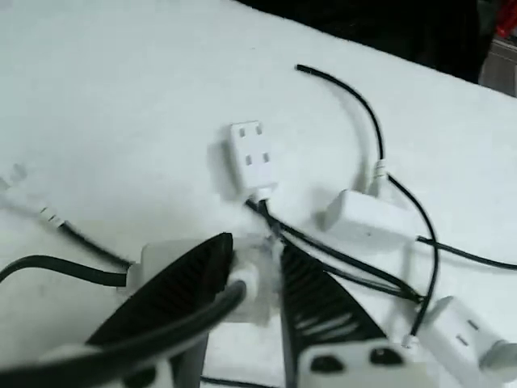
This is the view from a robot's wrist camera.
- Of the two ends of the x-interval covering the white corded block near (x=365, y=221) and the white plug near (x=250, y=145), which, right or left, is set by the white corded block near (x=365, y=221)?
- Right
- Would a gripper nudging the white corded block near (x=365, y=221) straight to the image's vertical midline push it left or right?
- Left
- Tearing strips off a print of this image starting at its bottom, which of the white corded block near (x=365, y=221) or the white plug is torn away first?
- The white corded block
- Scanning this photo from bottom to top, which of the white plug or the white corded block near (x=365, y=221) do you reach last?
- The white plug
